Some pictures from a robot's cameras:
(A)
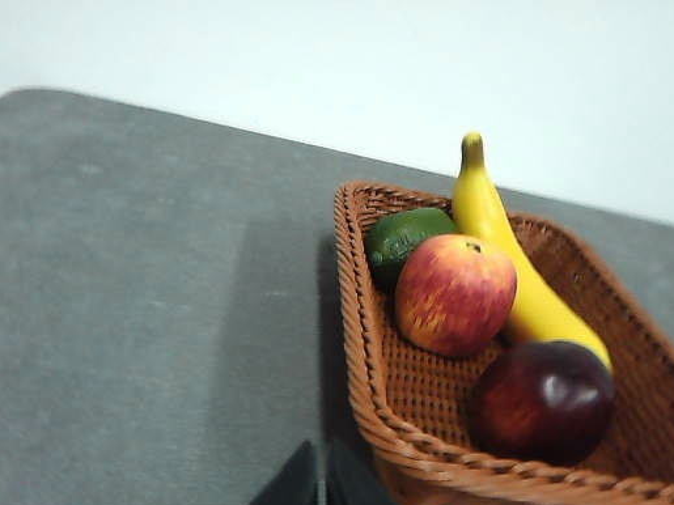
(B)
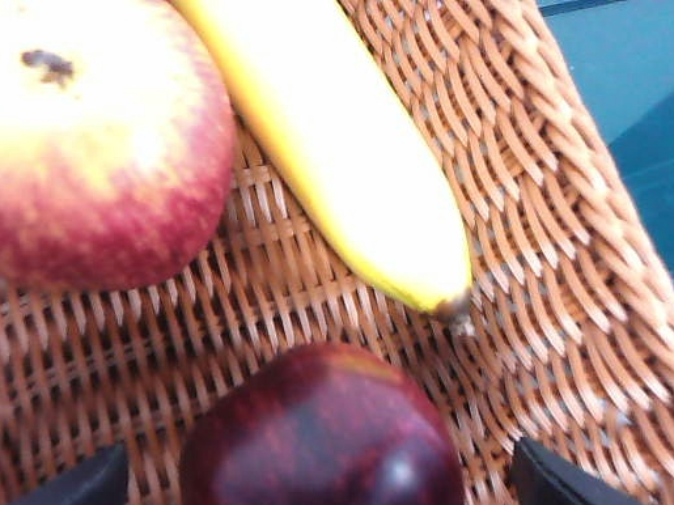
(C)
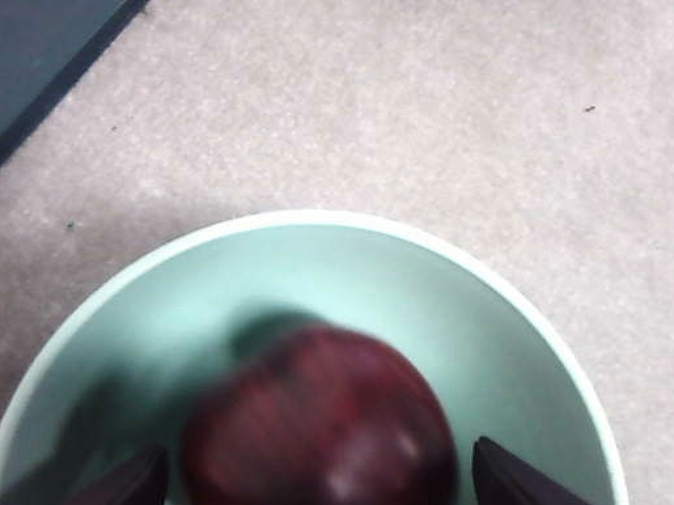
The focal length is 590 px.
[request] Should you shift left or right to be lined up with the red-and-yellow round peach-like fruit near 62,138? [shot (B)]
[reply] left
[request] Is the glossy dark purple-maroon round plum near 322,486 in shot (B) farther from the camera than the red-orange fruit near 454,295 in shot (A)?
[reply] No
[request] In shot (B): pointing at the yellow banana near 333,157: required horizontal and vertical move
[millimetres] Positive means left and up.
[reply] [-2, 56]
